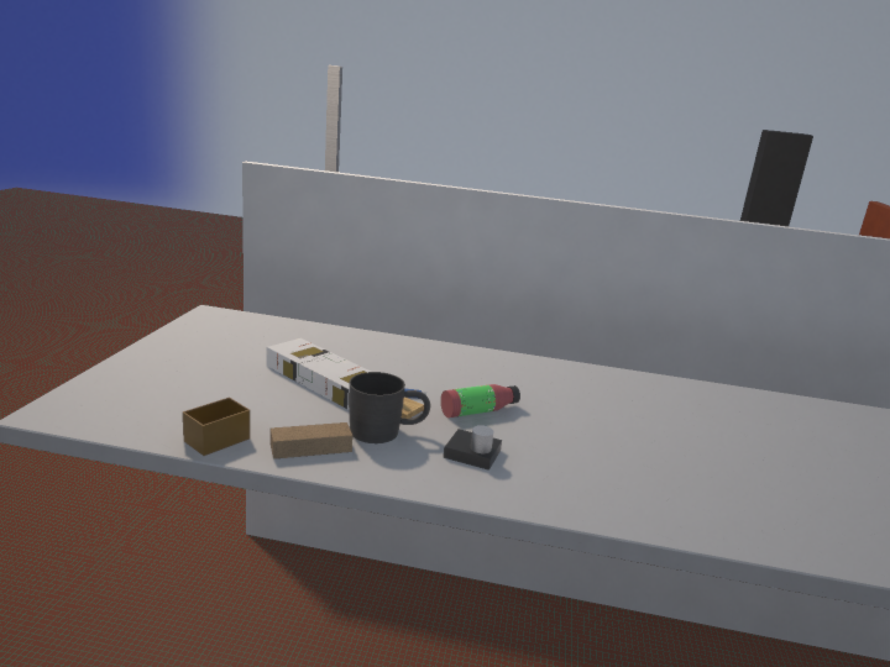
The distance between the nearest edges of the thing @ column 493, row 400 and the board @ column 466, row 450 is 52 mm.
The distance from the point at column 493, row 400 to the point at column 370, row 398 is 233 mm.
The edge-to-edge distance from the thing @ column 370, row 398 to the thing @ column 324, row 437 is 8 mm.
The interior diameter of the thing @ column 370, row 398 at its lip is 79 mm.
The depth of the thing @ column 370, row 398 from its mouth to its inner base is 79 mm.
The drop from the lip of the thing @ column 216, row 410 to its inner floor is 45 mm.
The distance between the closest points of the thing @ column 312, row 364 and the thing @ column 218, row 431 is 168 mm.
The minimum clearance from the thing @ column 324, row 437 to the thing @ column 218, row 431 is 34 mm.
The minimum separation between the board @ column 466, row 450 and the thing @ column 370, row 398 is 49 mm.
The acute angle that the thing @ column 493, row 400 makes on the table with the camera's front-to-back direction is 61°.
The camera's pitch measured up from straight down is 70°.
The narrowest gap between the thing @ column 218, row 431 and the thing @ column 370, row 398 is 141 mm.
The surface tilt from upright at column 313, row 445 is 2°.
